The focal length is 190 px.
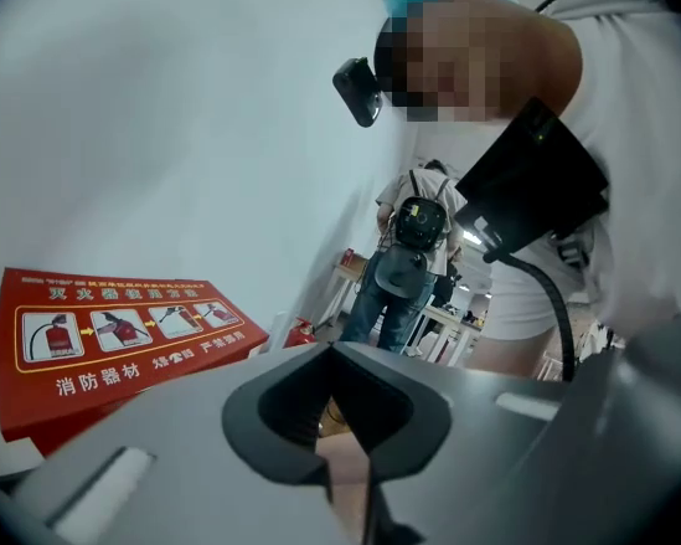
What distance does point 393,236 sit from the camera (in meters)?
0.929

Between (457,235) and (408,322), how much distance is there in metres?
0.520

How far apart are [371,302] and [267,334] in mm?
745

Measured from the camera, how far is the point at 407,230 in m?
0.866

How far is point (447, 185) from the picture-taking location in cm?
82.9

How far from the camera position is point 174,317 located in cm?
18.5

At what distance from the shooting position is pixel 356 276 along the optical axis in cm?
126.4

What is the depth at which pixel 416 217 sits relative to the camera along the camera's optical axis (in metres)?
0.837

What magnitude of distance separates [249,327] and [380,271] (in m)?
0.727

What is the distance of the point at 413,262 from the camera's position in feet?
2.819

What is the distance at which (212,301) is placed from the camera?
266 mm

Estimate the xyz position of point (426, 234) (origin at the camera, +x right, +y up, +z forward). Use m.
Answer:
(0.409, 0.179, 0.835)

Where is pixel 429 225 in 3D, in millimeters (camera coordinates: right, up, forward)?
(426, 219, 822)

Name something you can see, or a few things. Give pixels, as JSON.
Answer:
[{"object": "box", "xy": [117, 338]}]
